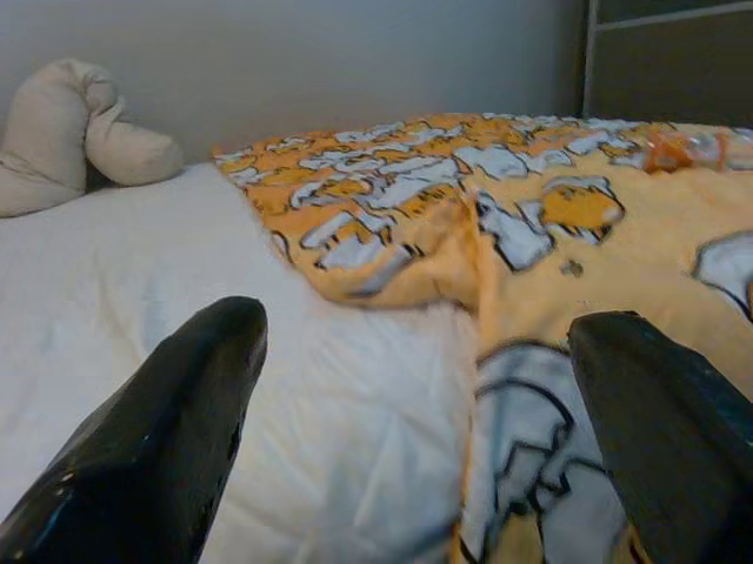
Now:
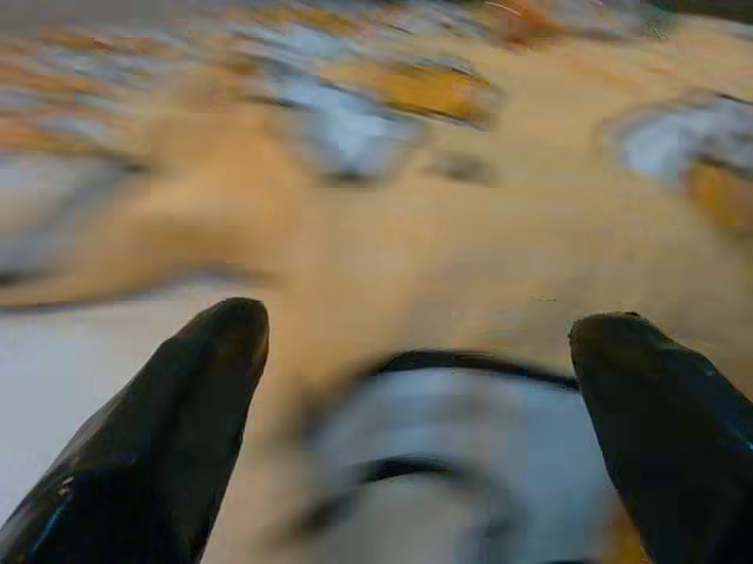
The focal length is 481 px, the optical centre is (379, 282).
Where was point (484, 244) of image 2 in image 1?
[571, 302]
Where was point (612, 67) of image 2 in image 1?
[724, 191]
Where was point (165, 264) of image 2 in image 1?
[425, 296]
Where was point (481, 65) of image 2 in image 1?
[619, 186]
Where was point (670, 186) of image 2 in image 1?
[730, 283]
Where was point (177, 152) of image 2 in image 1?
[433, 246]
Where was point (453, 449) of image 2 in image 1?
[545, 383]
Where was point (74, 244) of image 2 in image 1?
[389, 283]
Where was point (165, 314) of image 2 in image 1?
[424, 317]
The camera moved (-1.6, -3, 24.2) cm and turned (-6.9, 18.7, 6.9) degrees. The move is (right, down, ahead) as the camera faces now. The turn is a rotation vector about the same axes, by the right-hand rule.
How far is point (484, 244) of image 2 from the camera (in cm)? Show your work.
Match in image 1: (571, 302)
Lens distortion: small
Corrected for the turn = (571, 302) rotated by (6.9, -18.7, -6.9) degrees = (403, 232)
Shift in x = 403 − 484 = -81 px
Pixels from centre = 403 − 379 = 24 px
Depth = (focal length × move right − pixels from centre × move ahead) ÷ shift = (481 × (-1.6) − 24 × 24.2) ÷ (-81) = (-769.6 − 580.8) ÷ (-81) = -1350.4 ÷ (-81) = 16.7 cm
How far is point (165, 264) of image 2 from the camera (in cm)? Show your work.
Match in image 1: (425, 296)
Lens distortion: small
Corrected for the turn = (425, 296) rotated by (6.9, -18.7, -6.9) degrees = (264, 241)
Shift in x = 264 − 165 = 99 px
Pixels from centre = 264 − 379 = -115 px
Depth = (focal length × move right − pixels from centre × move ahead) ÷ shift = (481 × (-1.6) − (-115) × 24.2) ÷ 99 = (-769.6 − (-2783)) ÷ 99 = 2013.4 ÷ 99 = 20.3 cm
